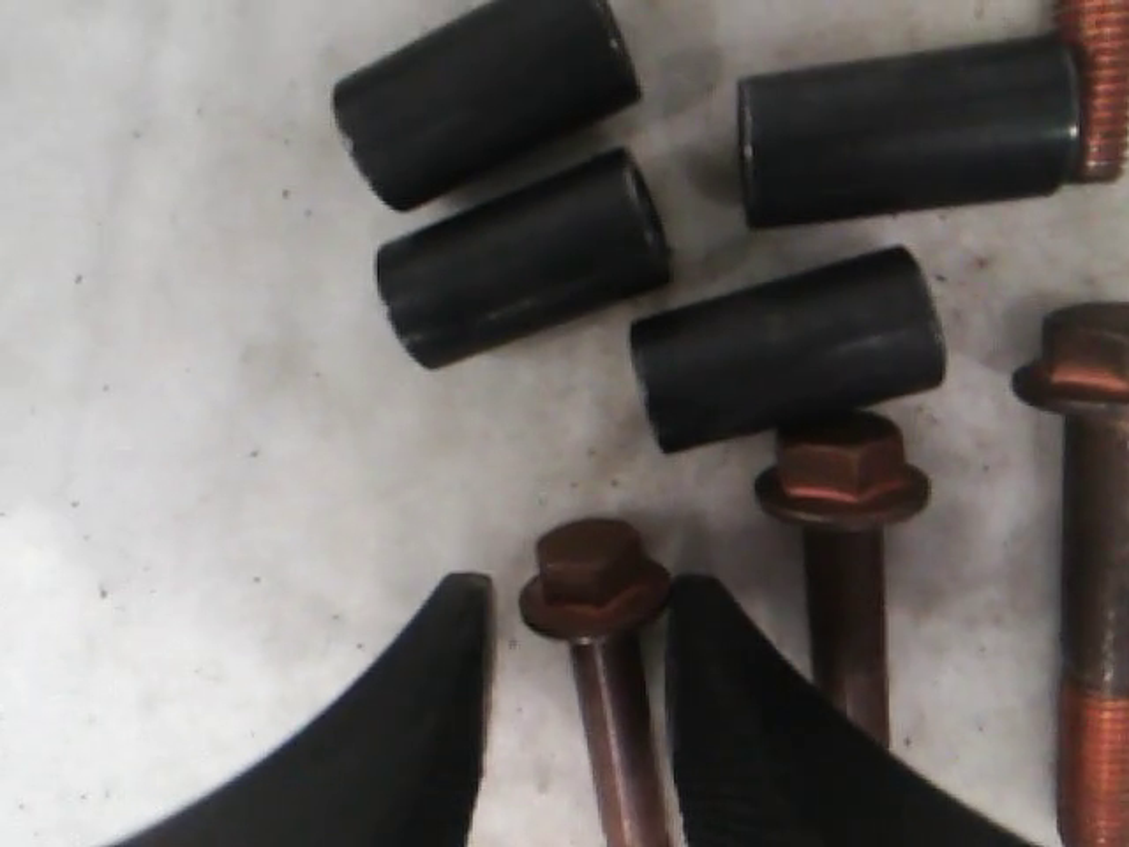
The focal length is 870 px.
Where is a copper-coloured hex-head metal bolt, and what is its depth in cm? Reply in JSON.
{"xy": [597, 592], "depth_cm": 11.0}
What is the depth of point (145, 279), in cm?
12.7
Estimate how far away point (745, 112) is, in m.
0.10
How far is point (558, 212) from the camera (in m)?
0.10
